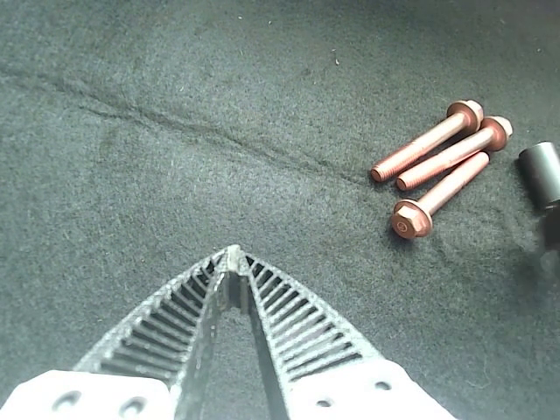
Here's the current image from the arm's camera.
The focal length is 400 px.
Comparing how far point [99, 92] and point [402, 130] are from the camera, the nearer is point [99, 92].
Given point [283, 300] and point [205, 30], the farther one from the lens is point [205, 30].
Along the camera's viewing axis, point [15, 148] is 17 cm out.
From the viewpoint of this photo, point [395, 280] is 18 cm away.
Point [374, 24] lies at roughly 24 cm from the camera.
